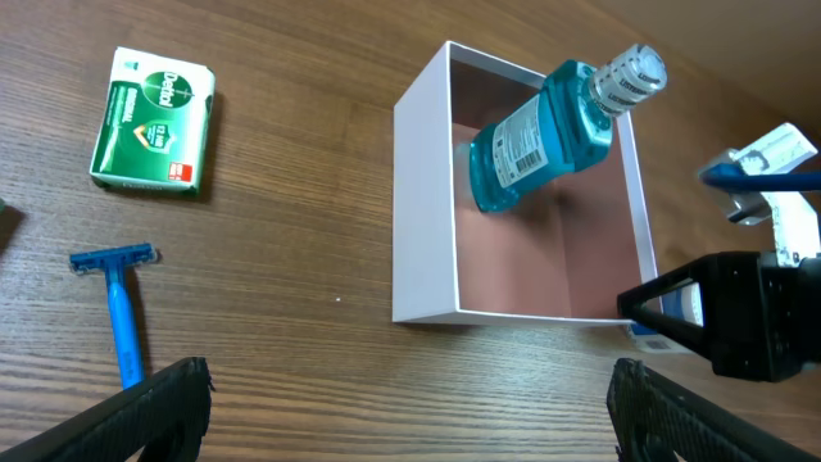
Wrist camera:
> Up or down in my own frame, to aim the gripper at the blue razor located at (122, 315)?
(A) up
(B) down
B
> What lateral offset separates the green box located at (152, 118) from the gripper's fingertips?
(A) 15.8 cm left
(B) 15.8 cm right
A
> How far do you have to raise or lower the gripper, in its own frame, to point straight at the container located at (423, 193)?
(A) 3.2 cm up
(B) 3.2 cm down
B
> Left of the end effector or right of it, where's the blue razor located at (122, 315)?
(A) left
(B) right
A
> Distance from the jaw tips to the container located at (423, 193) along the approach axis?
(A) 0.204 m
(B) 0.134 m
A
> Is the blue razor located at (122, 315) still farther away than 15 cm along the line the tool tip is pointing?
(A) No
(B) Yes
A
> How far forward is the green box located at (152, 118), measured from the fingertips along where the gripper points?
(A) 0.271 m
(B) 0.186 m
B
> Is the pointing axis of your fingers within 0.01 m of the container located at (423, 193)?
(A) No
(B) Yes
A
